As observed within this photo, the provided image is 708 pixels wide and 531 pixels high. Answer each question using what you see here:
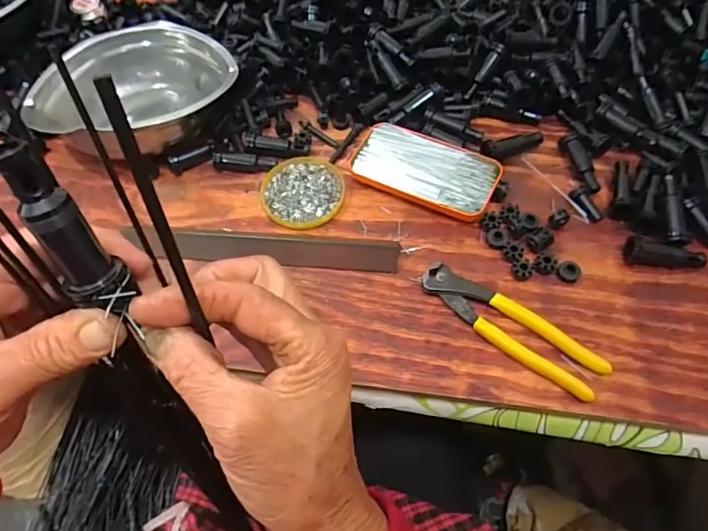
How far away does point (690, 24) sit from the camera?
58.4 cm

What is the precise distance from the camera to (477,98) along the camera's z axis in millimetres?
562

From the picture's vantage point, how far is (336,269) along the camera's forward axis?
482mm

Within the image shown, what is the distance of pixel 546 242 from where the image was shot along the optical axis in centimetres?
46.6

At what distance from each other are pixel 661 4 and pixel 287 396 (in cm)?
65.5

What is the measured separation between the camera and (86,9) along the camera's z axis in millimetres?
661

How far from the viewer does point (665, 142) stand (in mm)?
518

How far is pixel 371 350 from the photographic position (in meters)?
0.44

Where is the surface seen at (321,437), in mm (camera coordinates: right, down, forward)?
(-14, 71, 209)

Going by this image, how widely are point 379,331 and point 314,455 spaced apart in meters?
0.24

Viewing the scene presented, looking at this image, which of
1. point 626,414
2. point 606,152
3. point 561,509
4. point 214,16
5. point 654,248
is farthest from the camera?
point 561,509

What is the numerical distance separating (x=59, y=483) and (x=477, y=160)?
101.1 cm

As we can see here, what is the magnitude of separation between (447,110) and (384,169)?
116 mm

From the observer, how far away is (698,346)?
1.393 ft

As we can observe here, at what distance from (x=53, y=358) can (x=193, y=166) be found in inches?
15.03

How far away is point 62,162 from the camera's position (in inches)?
22.41

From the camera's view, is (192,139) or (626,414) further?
(192,139)

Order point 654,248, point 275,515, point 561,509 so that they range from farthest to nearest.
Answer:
point 561,509 → point 654,248 → point 275,515

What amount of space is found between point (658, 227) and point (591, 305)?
105mm

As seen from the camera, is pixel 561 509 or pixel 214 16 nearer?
pixel 214 16

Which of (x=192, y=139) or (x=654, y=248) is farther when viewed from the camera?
(x=192, y=139)

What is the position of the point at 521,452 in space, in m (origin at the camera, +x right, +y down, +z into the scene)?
(0.358, 0.400, 1.086)

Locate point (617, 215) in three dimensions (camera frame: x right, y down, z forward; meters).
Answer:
(0.251, -0.048, 0.484)
